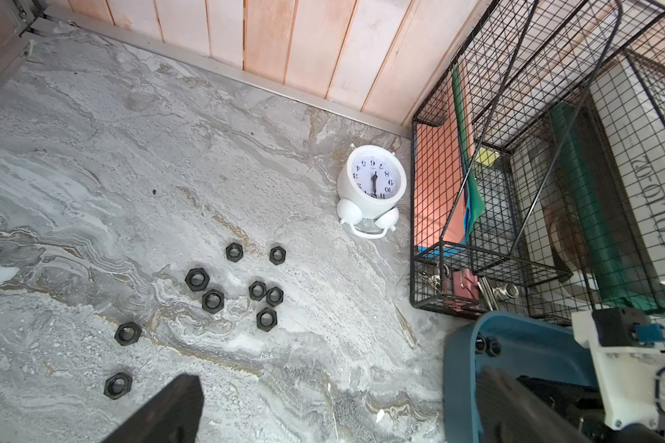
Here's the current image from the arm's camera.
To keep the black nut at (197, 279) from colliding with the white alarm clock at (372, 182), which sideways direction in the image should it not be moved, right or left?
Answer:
Right
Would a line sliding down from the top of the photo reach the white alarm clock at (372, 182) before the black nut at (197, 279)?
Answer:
Yes
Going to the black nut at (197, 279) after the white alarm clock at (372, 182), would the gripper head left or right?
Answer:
Left
